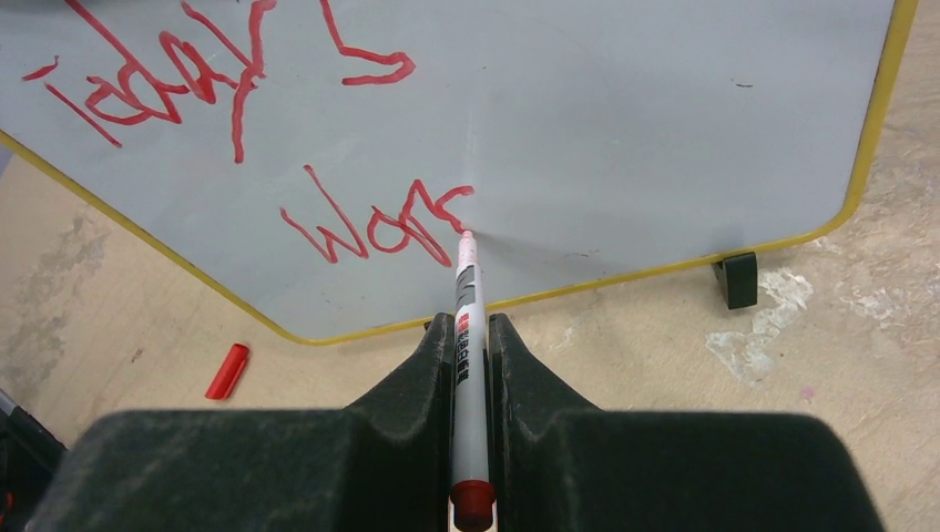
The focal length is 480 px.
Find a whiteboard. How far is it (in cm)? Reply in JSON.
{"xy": [627, 133], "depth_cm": 17.5}
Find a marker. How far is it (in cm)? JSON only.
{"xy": [471, 488], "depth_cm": 8.9}
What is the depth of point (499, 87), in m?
0.161
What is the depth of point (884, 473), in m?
0.199
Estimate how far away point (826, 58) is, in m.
0.151
